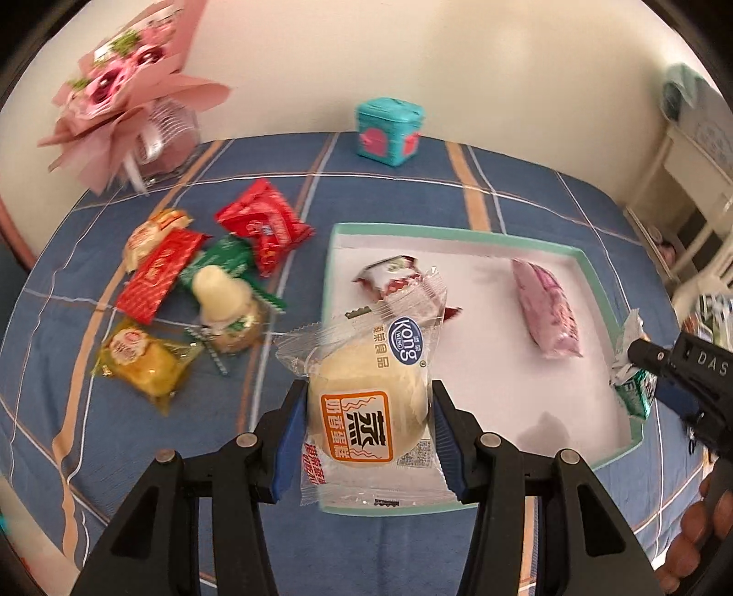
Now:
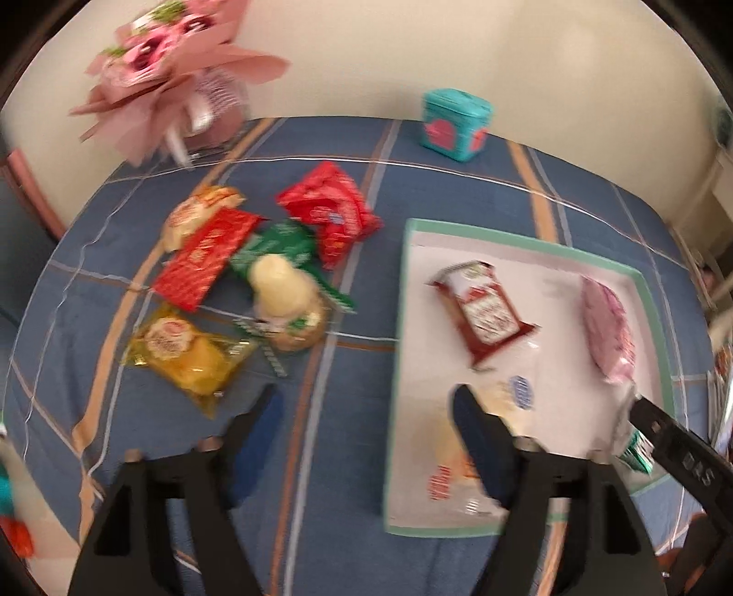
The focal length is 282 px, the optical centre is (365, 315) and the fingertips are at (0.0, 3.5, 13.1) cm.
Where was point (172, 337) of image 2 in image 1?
[131, 345]
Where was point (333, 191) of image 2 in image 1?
[264, 206]
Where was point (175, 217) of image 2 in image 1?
[133, 240]
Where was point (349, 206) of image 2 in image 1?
[278, 218]
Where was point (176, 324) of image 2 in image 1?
[134, 333]
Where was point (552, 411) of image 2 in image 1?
[486, 389]
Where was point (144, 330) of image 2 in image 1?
[108, 341]
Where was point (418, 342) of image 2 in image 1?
[343, 335]
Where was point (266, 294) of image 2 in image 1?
[207, 302]
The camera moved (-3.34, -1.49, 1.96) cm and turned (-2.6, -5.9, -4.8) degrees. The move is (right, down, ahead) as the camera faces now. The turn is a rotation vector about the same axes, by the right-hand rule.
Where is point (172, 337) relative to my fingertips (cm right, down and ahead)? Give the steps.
Match in image 1: (131, 345)
Lens distortion: large, but it has little effect on this depth
With the camera's turn undone = (131, 345) rotated by (2.6, 5.9, 4.8) degrees = (176, 313)
Disparity in y = 313 − 337 = -24 px
Pixels from centre = 313 − 315 = -2 px
Depth = (focal length × move down − pixels from centre × move ahead) / disparity = (282 × (-1.49) − (-2) × 1.96) / (-24) = (-420.18 − (-3.92)) / (-24) = -416.26 / (-24) = 17.3 cm
Right of the camera ≈ -14.3 cm
Down from the camera ≈ 1.7 cm
Offset = (right, down, depth) − fingertips = (-14.3, 1.7, 17.3) − (0.0, 3.5, 13.1) = (-14.3, -1.8, 4.2) cm
Between the fingers? no
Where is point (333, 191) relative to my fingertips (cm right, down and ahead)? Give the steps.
Match in image 1: (264, 206)
Lens distortion: too large to triangulate
Depth ≈ 21.1 cm
Right of the camera ≈ -2.5 cm
Down from the camera ≈ -9.9 cm
Offset = (right, down, depth) − fingertips = (-2.5, -9.9, 21.1) − (0.0, 3.5, 13.1) = (-2.5, -13.4, 8.0) cm
Between the fingers? no
